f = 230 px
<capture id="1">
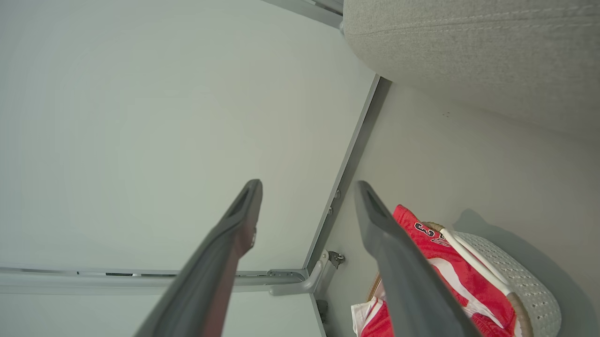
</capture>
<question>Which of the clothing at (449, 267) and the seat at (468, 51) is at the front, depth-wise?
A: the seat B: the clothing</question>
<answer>A</answer>
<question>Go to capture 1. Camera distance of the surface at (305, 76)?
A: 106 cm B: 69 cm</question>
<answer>B</answer>
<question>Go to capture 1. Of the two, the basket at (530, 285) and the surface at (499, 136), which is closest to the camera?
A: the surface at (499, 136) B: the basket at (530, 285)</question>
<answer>B</answer>
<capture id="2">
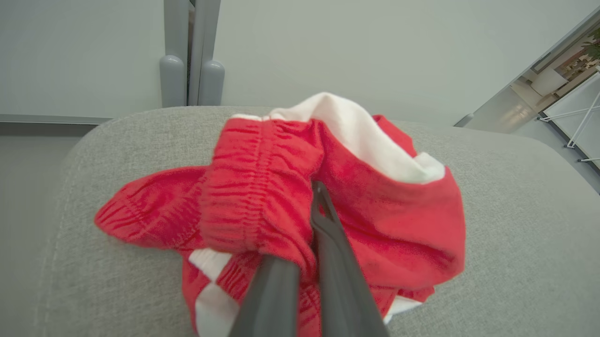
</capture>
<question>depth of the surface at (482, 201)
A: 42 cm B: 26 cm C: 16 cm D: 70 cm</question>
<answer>B</answer>
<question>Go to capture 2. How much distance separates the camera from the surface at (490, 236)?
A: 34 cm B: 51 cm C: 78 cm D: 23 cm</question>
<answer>D</answer>
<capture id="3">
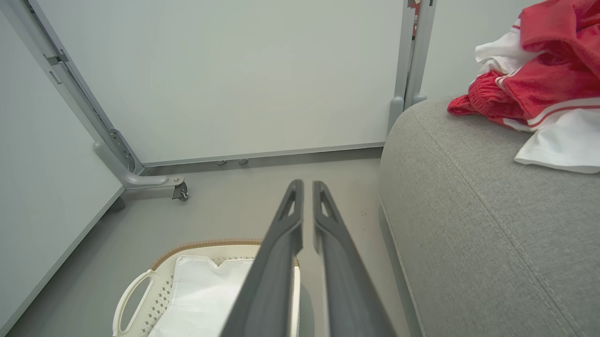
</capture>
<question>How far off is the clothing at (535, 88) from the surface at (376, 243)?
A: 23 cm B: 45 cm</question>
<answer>B</answer>
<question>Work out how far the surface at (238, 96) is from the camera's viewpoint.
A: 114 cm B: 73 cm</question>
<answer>B</answer>
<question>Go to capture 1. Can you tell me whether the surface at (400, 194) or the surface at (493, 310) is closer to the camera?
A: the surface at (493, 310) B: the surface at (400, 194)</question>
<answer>A</answer>
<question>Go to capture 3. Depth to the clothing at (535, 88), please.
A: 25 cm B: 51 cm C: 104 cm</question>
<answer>A</answer>
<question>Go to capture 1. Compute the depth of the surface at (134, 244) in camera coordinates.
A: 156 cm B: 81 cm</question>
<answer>B</answer>
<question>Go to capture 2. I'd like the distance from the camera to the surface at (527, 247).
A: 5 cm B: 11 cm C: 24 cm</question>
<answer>C</answer>
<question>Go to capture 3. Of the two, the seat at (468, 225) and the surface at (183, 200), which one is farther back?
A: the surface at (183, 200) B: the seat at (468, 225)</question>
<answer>A</answer>
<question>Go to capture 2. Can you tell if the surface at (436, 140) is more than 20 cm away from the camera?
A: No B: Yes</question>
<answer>B</answer>
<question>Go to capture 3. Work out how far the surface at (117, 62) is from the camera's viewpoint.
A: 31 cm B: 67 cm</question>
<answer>B</answer>
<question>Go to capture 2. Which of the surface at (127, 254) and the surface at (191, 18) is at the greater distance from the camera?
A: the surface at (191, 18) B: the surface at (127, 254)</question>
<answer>A</answer>
